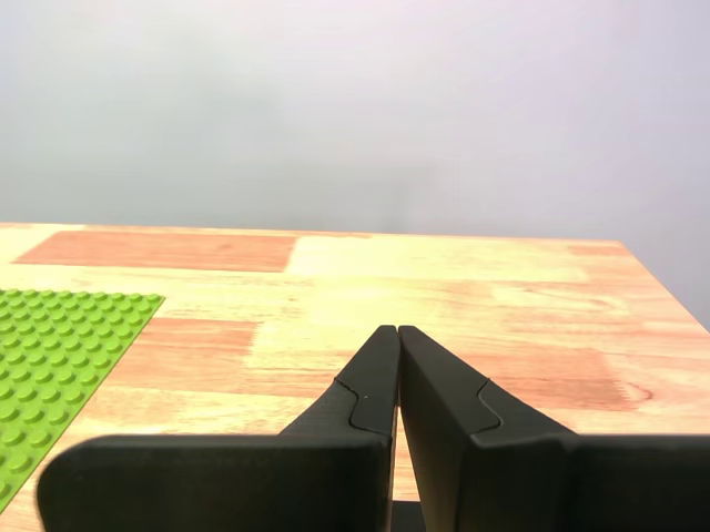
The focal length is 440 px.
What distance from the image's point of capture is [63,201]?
104.7cm

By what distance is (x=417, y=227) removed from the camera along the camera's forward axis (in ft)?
3.455

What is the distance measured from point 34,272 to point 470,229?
85.6cm

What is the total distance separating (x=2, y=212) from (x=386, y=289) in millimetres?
1132

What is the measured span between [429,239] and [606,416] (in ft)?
0.840

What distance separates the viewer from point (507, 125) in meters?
0.915

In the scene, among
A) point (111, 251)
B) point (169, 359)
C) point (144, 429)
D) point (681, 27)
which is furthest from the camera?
point (681, 27)

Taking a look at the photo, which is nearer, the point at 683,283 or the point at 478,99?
the point at 478,99

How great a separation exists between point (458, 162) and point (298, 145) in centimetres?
35.3

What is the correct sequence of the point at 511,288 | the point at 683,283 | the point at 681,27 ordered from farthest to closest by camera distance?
1. the point at 683,283
2. the point at 681,27
3. the point at 511,288

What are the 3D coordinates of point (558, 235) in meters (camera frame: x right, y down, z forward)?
(0.467, -0.073, 1.039)

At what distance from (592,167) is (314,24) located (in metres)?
0.654

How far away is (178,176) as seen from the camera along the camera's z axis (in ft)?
3.308

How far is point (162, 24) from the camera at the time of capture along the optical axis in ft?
2.786

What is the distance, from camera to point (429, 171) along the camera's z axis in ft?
3.209

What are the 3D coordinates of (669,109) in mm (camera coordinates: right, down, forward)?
(618, -316, 872)

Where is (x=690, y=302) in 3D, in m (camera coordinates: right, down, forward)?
(0.838, 0.092, 1.107)

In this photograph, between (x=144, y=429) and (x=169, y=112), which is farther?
(x=169, y=112)

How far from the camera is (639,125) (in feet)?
2.931

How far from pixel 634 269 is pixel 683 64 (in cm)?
65.2

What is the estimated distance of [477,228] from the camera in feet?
3.428

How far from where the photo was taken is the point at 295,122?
935 mm

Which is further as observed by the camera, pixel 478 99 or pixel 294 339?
pixel 478 99
